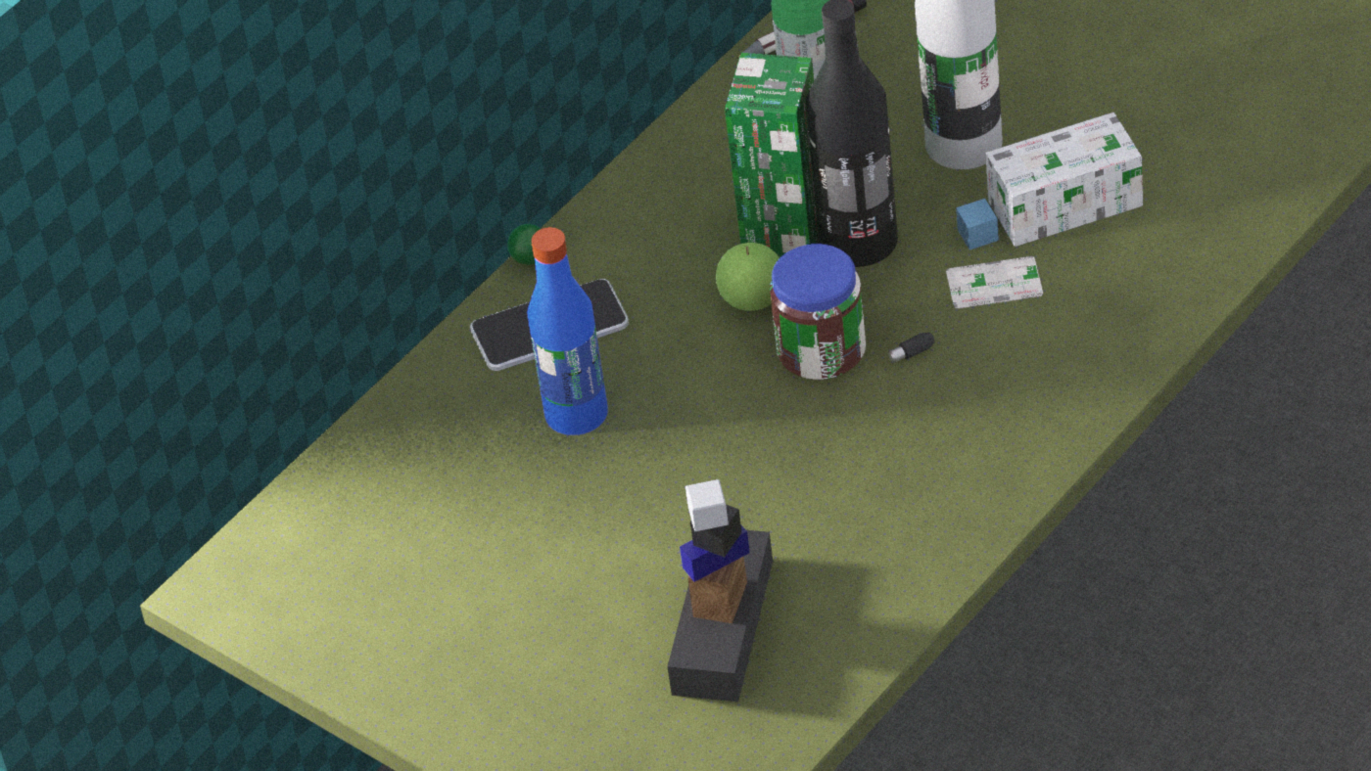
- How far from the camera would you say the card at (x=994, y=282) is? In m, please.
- About 4.28m.
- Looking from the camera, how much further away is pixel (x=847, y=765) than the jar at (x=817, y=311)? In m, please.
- Something like 0.95m.
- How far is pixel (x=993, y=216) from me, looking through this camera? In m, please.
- 4.30m from the camera.
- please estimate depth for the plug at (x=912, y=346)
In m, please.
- 4.22m, roughly.
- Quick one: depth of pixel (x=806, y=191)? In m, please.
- 4.27m from the camera.
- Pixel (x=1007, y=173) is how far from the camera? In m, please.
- It's about 4.29m away.
